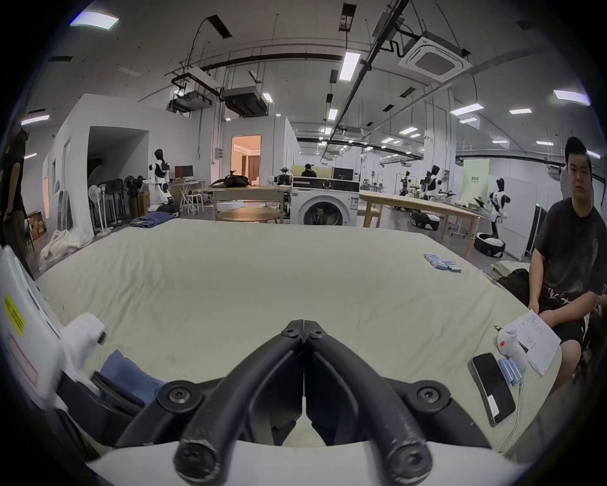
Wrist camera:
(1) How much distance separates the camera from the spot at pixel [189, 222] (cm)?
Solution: 94.4 cm from the camera.
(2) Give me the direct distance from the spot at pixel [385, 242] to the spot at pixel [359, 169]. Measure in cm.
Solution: Looks like 749.3 cm.
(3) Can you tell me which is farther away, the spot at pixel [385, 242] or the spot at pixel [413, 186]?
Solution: The spot at pixel [413, 186].
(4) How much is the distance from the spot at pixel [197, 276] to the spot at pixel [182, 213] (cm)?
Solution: Looks like 449.6 cm.
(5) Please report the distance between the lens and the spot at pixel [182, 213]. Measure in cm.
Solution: Somewhere near 385.3 cm.
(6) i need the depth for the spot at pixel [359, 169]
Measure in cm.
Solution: 722.8 cm from the camera.
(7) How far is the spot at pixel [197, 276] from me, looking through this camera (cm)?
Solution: 42.2 cm or so.
